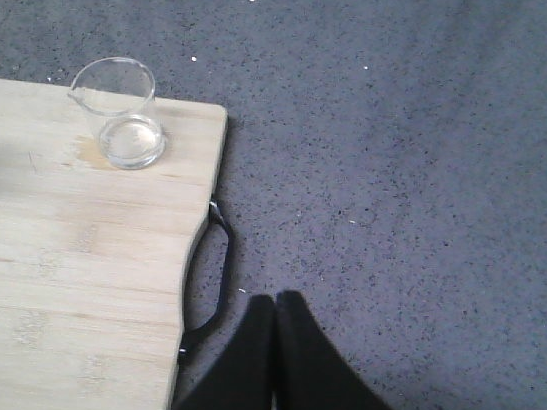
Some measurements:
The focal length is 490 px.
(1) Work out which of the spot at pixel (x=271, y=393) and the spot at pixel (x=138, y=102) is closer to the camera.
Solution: the spot at pixel (x=271, y=393)
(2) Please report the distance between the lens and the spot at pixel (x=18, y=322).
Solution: 28.0 cm
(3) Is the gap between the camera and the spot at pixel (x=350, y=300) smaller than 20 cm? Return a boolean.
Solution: false
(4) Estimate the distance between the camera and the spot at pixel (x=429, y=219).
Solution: 35.4 cm
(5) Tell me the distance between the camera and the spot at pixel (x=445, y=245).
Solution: 34.3 cm
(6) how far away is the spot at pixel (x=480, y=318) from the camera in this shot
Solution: 31.6 cm
